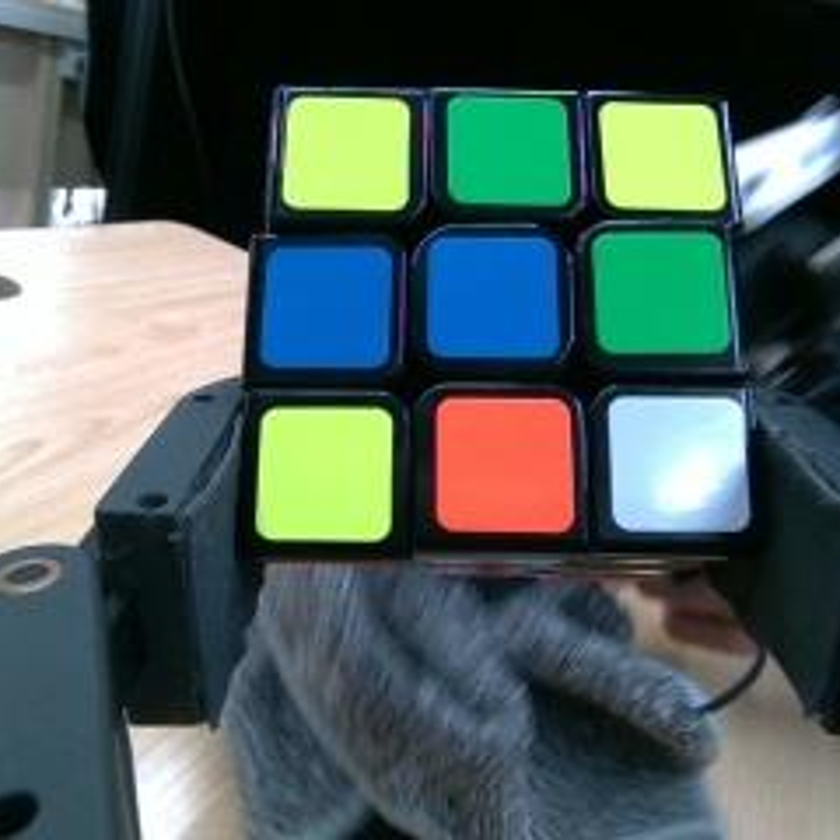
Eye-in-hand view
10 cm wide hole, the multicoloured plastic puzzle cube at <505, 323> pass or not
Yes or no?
Yes
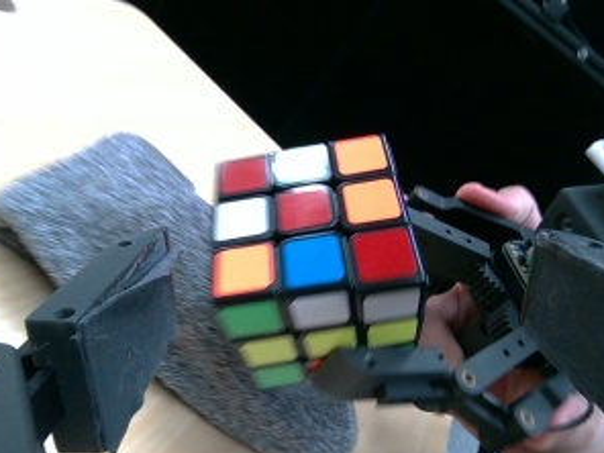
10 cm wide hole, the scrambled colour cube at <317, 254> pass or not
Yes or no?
Yes
